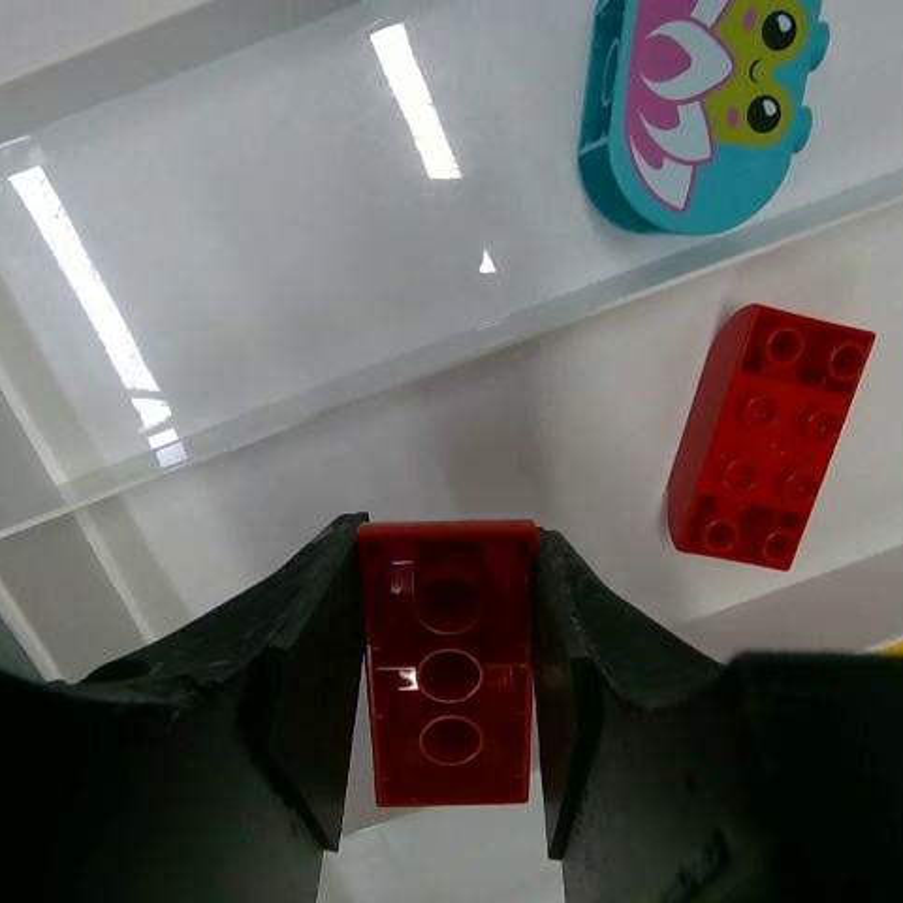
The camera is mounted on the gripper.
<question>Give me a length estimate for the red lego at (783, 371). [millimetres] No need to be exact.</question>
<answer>61 mm</answer>
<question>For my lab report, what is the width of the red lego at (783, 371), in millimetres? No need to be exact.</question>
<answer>35 mm</answer>
